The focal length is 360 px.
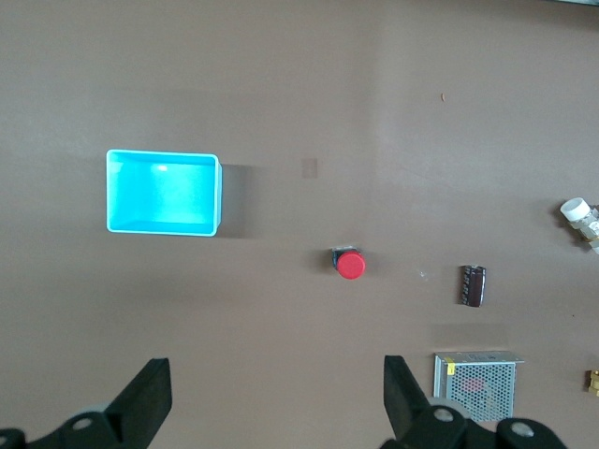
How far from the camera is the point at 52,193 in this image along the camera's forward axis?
53.4 cm

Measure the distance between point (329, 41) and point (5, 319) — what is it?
25.45 inches

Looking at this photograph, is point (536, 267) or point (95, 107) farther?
point (536, 267)

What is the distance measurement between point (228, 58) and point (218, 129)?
0.104 meters

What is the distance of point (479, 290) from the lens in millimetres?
561

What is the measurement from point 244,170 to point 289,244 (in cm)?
13.1

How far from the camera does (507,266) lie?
0.585 metres

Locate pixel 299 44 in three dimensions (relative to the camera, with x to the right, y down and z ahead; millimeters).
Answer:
(-5, -271, 530)

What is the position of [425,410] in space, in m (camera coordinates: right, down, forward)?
(0.038, 0.056, 0.111)

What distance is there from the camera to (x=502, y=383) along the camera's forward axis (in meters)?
0.575

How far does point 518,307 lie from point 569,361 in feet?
0.447

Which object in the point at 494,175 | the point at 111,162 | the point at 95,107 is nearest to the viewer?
the point at 111,162

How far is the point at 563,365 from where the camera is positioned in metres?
0.609

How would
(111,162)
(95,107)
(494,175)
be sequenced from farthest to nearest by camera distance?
(494,175) > (95,107) > (111,162)

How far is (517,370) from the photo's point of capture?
1.987ft

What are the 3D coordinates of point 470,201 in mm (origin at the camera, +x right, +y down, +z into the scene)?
(265, -43, 570)

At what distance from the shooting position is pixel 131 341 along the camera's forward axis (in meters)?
0.565

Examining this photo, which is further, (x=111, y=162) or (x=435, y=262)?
(x=435, y=262)

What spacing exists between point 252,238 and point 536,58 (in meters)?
0.517

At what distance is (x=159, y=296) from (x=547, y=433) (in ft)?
1.798

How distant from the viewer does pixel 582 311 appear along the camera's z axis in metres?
0.600

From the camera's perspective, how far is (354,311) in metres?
0.579

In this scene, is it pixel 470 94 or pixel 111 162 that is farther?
pixel 470 94
